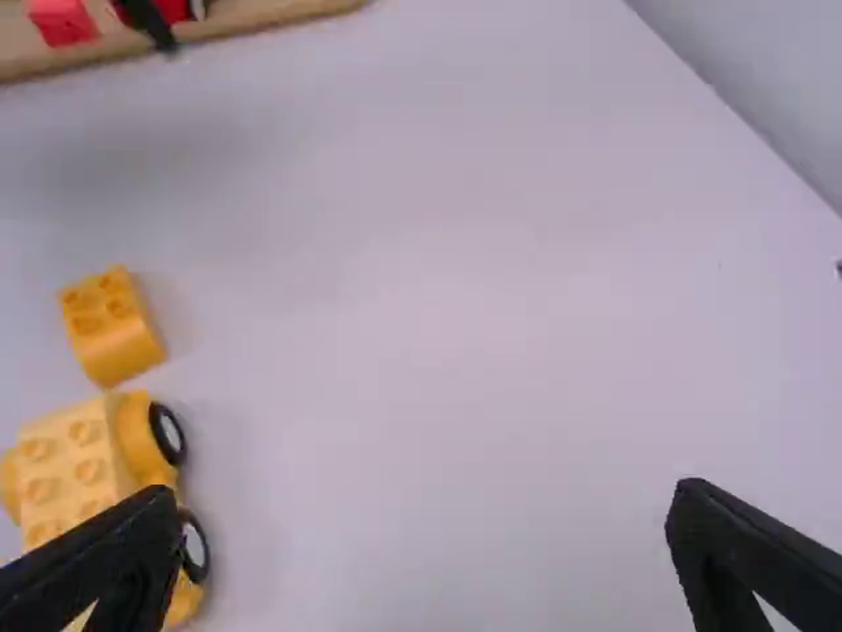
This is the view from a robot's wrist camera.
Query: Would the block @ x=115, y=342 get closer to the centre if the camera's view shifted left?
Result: yes
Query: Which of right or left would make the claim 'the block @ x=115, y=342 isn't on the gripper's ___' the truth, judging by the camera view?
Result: right
